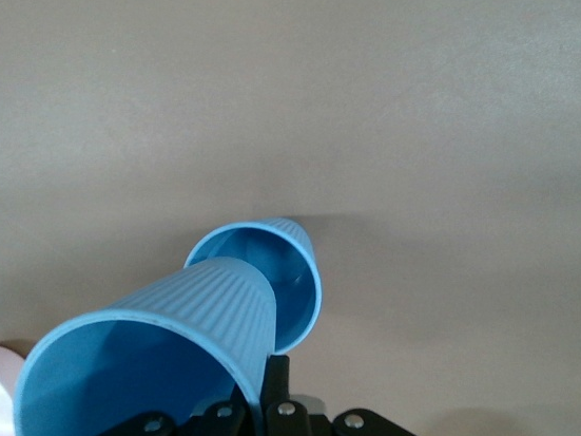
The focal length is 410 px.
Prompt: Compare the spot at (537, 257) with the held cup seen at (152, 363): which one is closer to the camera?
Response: the held cup seen at (152, 363)

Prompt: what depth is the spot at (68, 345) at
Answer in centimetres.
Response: approx. 14.6 centimetres

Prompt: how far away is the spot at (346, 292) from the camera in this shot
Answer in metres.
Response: approx. 0.342 metres

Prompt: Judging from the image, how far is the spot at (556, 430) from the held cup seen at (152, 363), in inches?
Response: approx. 13.5 inches

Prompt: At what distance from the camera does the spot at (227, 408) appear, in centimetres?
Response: approx. 11.6 centimetres

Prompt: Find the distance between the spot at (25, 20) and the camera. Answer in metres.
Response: approx. 0.340 metres

